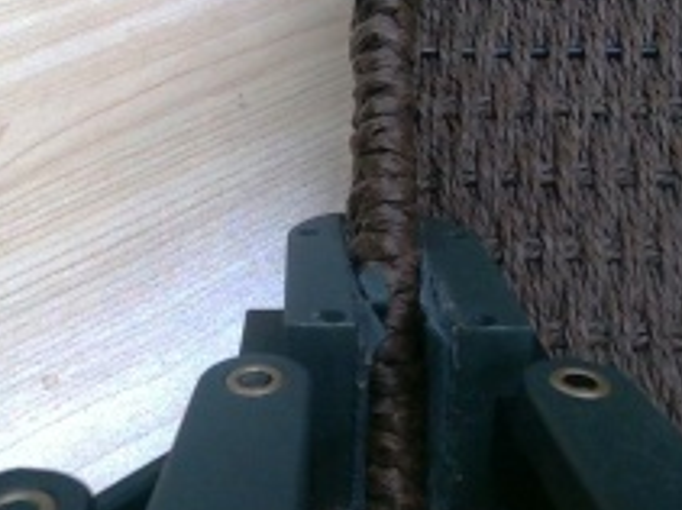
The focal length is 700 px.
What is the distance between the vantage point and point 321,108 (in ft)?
0.758

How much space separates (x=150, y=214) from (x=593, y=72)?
0.156 metres

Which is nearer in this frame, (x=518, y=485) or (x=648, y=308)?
(x=518, y=485)

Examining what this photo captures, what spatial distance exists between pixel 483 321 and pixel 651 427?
0.078 ft

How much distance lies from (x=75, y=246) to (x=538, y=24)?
0.173 meters

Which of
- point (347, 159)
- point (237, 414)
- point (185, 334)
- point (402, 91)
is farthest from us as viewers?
point (347, 159)

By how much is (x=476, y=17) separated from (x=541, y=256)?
9.0 cm

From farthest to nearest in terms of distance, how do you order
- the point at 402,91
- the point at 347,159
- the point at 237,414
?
the point at 347,159, the point at 402,91, the point at 237,414

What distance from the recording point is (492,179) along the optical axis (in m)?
0.227

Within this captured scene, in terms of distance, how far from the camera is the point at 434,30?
0.803 feet

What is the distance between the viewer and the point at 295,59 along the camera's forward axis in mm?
238

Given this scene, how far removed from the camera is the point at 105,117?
0.229 meters

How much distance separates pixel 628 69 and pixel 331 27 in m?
0.103

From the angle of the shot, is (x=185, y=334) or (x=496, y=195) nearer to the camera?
(x=185, y=334)

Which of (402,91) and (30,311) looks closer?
(402,91)

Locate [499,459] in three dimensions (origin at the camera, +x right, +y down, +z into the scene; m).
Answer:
(0.020, 0.026, 0.087)

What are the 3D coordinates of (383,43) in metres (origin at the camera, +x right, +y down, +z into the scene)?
(0.008, -0.041, 0.140)

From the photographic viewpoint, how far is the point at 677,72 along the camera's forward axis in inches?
9.67

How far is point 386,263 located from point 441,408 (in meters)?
0.031

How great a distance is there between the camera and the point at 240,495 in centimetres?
6.1

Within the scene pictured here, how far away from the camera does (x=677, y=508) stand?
0.061 meters

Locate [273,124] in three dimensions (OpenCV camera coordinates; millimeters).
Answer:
(-22, -42, 229)

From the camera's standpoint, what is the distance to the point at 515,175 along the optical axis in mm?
229
